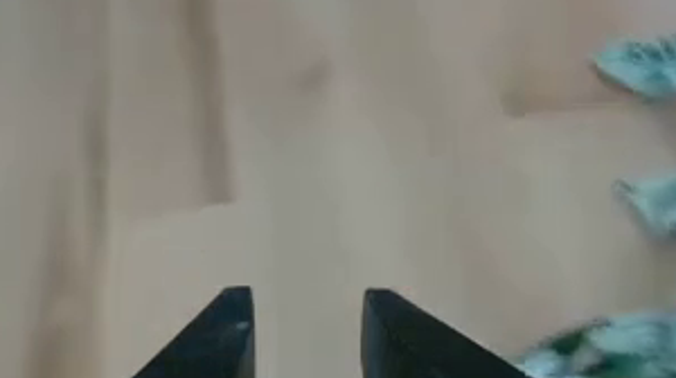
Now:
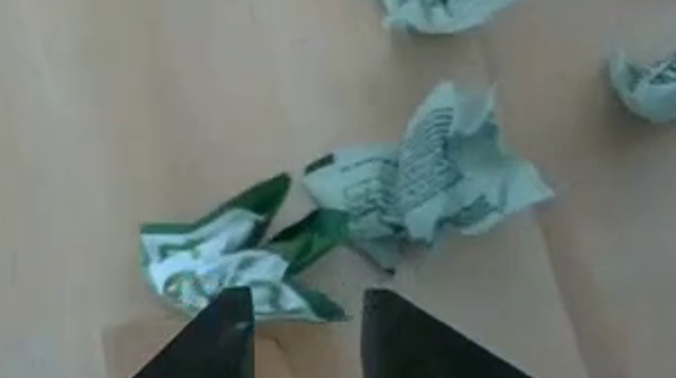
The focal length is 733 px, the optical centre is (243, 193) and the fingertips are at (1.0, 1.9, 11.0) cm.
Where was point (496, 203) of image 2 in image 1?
out of view
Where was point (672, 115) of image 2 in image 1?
out of view
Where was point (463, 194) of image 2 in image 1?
out of view
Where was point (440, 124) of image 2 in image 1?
out of view
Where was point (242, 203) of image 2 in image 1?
[551, 347]
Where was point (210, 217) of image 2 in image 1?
[529, 355]
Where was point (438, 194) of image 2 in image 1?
out of view
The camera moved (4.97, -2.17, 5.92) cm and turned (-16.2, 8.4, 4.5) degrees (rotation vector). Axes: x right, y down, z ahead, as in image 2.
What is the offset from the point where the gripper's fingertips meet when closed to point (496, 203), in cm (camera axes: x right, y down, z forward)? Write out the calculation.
In image 1: out of view, so can't triangulate
Depth ≈ 11.9 cm
Right of the camera = (x - centre x) · depth / focal length = (496 - 243) · 11.9 / 733 = 4.1 cm
Down from the camera = (y - centre y) · depth / focal length = (203 - 193) · 11.9 / 733 = 0.2 cm
Offset = (right, down, depth) - fingertips = (4.1, 0.2, 11.9) - (1.0, 1.9, 11.0) = (3.1, -1.7, 0.9) cm
Between the fingers? maybe
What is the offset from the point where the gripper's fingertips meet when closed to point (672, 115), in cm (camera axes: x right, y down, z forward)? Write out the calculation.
In image 1: out of view, so can't triangulate
Depth ≈ 13.0 cm
Right of the camera = (x - centre x) · depth / focal length = (672 - 243) · 13.0 / 733 = 7.6 cm
Down from the camera = (y - centre y) · depth / focal length = (115 - 193) · 13.0 / 733 = -1.4 cm
Offset = (right, down, depth) - fingertips = (7.6, -1.4, 13.0) - (1.0, 1.9, 11.0) = (6.6, -3.3, 2.0) cm
Between the fingers? no
